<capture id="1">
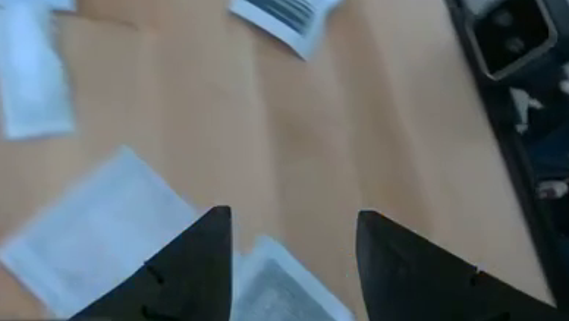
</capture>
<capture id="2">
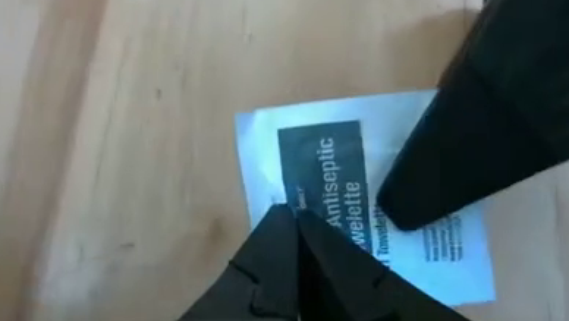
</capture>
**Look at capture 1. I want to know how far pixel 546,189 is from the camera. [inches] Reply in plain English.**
Around 10.7 inches.

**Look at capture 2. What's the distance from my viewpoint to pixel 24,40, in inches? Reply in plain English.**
Close to 3.7 inches.

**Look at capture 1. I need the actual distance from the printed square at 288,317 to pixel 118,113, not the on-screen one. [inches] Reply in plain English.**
Close to 4.1 inches.

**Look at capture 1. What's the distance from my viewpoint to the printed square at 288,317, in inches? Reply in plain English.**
Somewhere near 7.1 inches.

